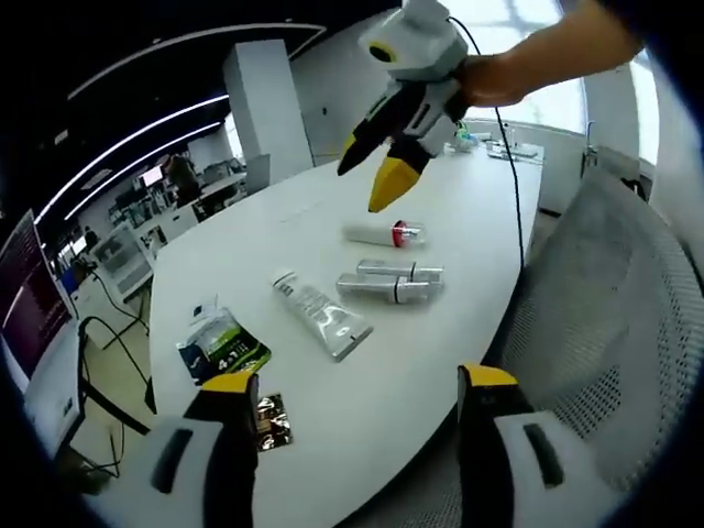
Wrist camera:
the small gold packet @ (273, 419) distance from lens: 18.9 cm
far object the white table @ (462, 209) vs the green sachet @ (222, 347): the white table
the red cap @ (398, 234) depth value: 38.7 cm
